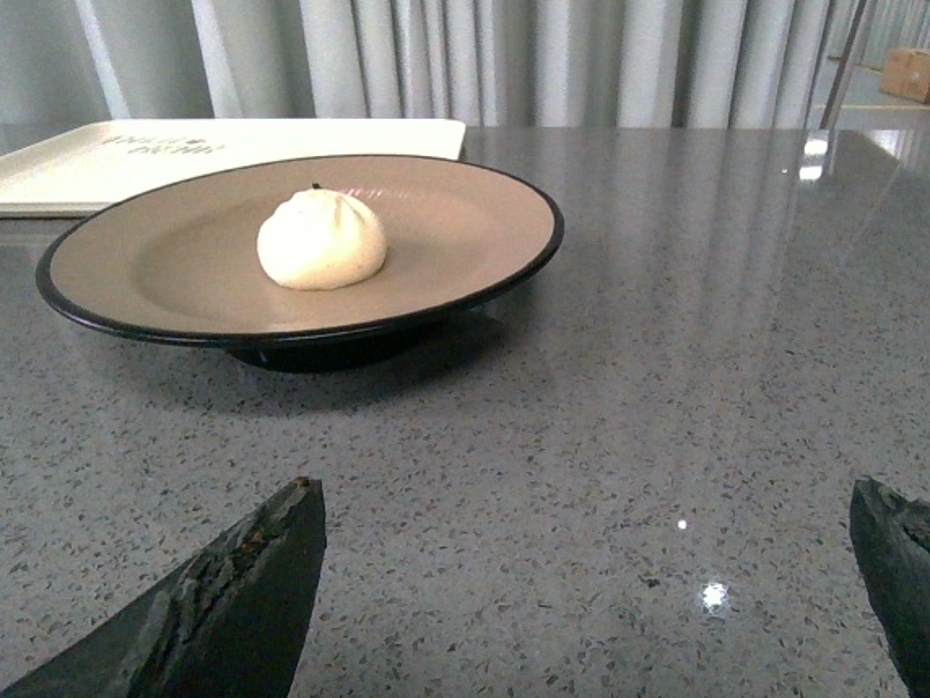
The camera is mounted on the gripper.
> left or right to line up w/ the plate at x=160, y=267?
left
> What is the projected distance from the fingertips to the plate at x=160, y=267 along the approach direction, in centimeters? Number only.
20.4
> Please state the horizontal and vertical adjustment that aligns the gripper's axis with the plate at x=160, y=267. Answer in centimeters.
left: 17.7, then down: 4.6
